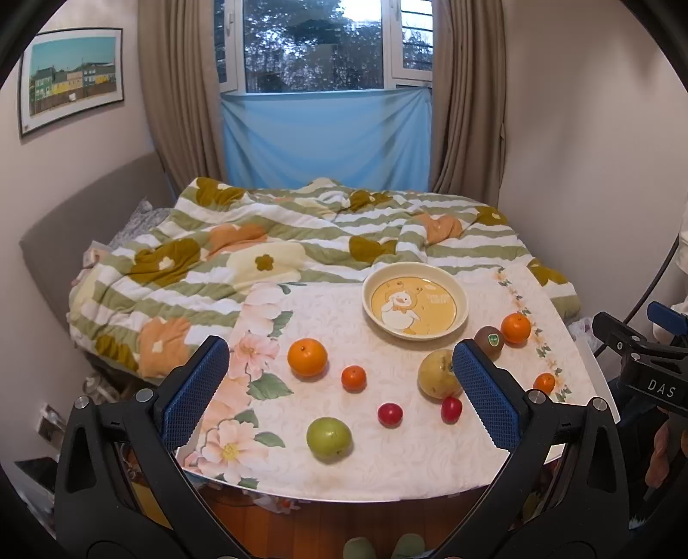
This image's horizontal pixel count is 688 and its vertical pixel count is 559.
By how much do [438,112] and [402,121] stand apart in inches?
10.03

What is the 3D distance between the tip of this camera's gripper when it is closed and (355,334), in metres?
0.319

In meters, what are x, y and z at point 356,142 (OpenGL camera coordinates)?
(0.082, 0.746, -1.518)

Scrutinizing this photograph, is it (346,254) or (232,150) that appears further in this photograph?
(232,150)

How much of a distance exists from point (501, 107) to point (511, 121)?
113 mm

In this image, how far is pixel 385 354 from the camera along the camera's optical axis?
1.323 ft

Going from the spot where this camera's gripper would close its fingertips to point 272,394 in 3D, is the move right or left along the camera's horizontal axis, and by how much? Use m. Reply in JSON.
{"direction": "left", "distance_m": 0.103}

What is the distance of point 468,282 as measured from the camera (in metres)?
0.549

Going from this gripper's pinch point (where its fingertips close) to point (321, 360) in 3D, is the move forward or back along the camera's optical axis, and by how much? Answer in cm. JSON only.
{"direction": "forward", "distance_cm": 23.2}

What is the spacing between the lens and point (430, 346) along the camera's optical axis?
409mm

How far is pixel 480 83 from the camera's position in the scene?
1.089m

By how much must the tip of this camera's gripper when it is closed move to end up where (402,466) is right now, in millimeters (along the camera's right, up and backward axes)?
(75, -219, -121)

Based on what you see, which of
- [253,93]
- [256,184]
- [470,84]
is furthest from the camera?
[256,184]

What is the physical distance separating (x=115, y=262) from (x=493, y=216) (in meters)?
1.684

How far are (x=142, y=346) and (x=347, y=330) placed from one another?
0.673 metres

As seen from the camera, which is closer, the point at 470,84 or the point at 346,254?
the point at 346,254

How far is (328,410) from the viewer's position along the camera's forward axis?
0.327m

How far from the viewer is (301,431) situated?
299mm

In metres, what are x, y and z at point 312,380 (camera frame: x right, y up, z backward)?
(-0.045, -0.175, -0.368)

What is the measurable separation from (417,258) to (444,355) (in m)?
0.552

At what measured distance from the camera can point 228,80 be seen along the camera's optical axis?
125.3 cm

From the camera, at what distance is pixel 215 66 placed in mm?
1043

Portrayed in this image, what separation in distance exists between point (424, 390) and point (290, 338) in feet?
0.770

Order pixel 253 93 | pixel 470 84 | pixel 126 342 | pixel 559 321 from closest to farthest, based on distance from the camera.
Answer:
pixel 559 321
pixel 126 342
pixel 470 84
pixel 253 93

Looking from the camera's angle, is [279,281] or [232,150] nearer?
[279,281]

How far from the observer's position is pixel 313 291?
1.744 feet

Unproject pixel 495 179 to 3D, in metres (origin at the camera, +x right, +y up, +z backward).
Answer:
(0.921, 0.504, -1.354)
